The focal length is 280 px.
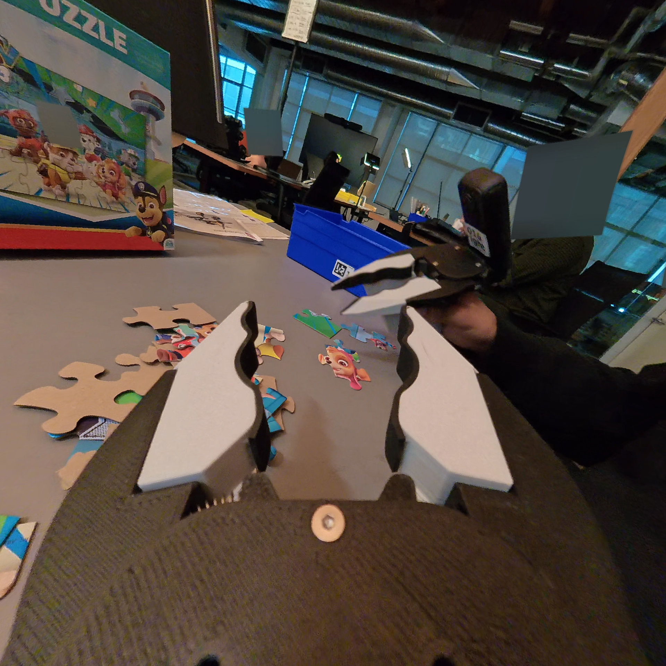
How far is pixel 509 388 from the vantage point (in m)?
0.354

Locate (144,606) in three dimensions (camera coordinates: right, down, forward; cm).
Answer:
(-2.8, 4.0, 4.1)

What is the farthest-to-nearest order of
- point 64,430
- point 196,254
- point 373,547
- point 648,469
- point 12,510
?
point 196,254 > point 648,469 > point 64,430 > point 12,510 > point 373,547

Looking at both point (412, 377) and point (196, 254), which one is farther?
point (196, 254)

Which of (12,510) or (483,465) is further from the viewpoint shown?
(12,510)

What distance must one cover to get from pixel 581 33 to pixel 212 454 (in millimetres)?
5063

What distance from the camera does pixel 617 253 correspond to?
15.839 feet

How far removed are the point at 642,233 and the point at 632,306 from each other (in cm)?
193.0

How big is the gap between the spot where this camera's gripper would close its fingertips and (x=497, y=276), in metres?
0.244

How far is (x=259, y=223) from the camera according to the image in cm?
73.4

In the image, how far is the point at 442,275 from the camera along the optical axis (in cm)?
29.4

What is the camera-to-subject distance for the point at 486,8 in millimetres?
3316

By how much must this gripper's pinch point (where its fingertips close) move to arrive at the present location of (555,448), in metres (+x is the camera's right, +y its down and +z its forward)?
(0.284, 0.162, 0.205)

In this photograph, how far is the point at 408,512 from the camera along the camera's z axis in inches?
2.03

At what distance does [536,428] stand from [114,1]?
0.706 meters

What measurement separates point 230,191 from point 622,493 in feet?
10.008

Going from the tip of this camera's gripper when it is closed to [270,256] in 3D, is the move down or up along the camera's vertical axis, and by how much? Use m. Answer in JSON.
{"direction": "up", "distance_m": 0.136}

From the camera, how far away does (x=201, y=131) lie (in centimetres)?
42.7

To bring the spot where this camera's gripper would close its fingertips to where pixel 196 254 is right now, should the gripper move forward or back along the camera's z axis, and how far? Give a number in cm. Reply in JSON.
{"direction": "forward", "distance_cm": 26.7}

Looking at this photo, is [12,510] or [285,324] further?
[285,324]

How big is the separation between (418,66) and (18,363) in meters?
5.965

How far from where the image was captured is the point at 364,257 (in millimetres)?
501

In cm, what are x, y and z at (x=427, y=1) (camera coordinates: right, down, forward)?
(121.6, -425.0, 358.3)

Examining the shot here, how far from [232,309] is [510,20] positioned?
5079 mm

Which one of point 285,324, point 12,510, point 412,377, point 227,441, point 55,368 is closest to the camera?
point 227,441

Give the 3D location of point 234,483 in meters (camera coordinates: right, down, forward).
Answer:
(-0.024, 0.036, 0.067)

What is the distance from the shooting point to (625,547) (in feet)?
0.585
